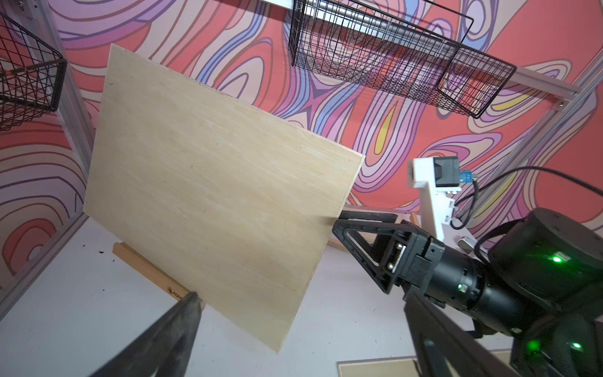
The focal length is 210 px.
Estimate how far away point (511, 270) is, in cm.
20.1
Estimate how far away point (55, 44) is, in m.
0.391
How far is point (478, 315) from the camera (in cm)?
21.6
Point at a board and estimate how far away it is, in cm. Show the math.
Position in the image: (218, 187)
Opposite edges: (163, 271), (238, 100)
Apparent span = sqrt((238 - 163)^2 + (271 - 100)^2) = 187 px
True span ≈ 27.8 cm
Distance = focal length * true span / apparent span = 210 * 27.8 / 187 = 31.2 cm
